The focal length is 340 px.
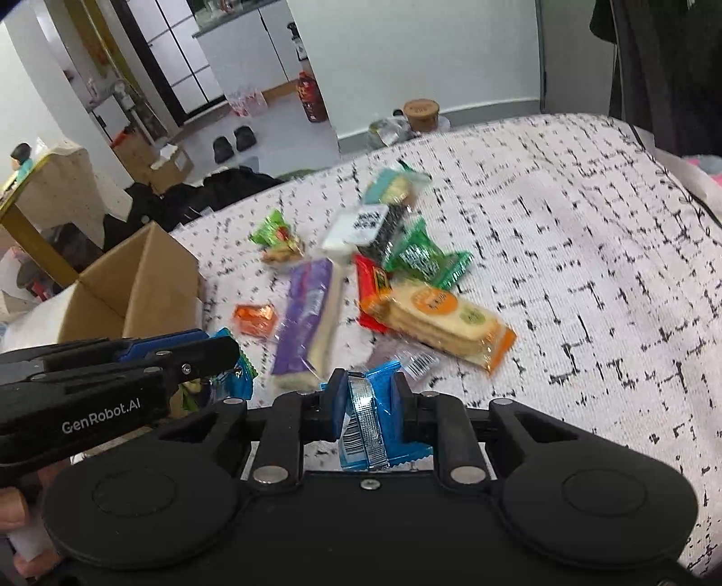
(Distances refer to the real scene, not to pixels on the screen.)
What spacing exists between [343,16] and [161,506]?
4.429 ft

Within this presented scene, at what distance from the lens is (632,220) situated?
0.241 metres

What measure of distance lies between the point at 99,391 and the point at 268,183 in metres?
1.124

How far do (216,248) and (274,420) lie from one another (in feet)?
1.237

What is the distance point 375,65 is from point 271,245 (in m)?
1.115

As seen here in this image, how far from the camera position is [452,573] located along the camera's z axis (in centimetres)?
3.4

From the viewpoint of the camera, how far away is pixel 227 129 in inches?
78.59

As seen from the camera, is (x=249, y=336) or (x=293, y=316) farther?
(x=249, y=336)

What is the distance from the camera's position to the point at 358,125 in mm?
1287

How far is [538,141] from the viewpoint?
329 millimetres

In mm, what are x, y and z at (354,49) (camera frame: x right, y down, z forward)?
(-56, -928, 1015)

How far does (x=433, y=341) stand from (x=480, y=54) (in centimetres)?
132.8

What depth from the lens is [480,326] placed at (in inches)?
8.25

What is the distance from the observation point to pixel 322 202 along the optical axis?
14.92 inches

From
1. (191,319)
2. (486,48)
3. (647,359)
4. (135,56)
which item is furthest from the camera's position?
(135,56)

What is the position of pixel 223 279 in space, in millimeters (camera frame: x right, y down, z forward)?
(-169, -20, 365)

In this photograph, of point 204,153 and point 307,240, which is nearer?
point 307,240

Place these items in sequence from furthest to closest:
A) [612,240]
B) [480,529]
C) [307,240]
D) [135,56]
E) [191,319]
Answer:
[135,56] → [307,240] → [191,319] → [612,240] → [480,529]

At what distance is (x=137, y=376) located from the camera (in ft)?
0.315

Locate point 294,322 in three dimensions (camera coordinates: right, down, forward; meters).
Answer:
(-0.060, 0.020, 0.263)

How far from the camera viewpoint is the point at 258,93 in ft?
6.326

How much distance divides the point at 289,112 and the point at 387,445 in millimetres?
2126

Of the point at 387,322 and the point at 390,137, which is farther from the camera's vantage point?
the point at 390,137
